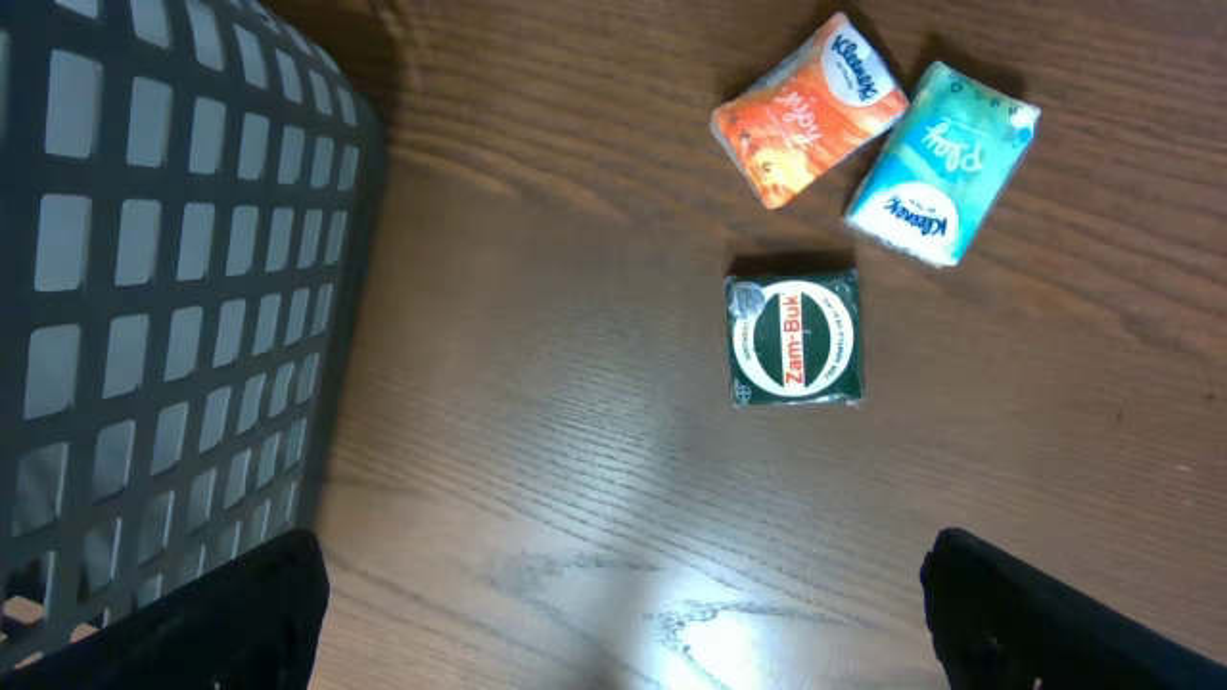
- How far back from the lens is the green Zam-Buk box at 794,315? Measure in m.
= 0.293
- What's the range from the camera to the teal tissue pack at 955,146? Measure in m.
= 0.265
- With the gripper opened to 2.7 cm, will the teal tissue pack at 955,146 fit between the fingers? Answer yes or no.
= No
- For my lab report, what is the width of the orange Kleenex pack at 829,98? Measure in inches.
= 1.9
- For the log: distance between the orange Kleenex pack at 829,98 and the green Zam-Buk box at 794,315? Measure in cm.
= 9.6
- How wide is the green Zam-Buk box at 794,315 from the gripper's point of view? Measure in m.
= 0.060
